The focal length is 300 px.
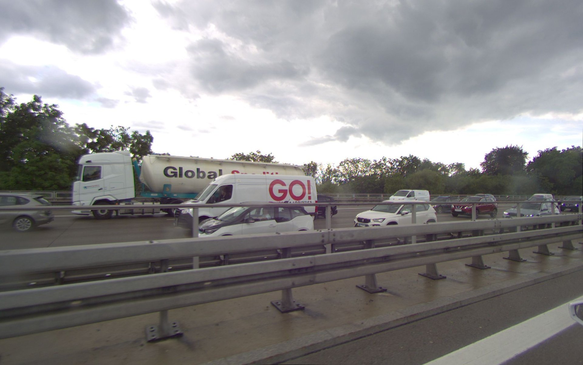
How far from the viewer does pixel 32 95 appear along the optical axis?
31279 millimetres

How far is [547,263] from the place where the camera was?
571cm

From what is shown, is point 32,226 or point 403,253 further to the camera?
point 32,226

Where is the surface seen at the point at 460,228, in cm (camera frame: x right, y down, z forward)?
(292, 73, 523)

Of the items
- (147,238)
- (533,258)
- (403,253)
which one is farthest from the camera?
(147,238)

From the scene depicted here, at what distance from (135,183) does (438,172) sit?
7320 centimetres

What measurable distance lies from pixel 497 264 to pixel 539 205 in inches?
752

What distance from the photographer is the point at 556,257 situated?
20.3ft

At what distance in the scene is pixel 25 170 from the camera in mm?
26782

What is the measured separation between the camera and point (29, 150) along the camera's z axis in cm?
2931

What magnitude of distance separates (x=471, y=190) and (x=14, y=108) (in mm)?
83956

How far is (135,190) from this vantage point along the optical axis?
17964 mm

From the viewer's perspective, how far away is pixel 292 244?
3.46 meters

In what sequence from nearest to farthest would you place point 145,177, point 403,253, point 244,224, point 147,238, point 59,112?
point 403,253
point 244,224
point 147,238
point 145,177
point 59,112

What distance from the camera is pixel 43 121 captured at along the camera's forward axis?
27.8m

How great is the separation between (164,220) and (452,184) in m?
80.8

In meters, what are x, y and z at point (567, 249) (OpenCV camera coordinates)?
(6.49, 1.48, 7.09)

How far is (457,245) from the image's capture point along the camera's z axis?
15.7ft

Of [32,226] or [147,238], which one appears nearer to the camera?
[147,238]

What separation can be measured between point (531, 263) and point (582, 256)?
5.96 ft

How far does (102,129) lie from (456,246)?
1774 inches

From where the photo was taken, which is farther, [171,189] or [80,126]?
[80,126]

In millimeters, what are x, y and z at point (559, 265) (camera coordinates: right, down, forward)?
(4962, 1439, 5586)
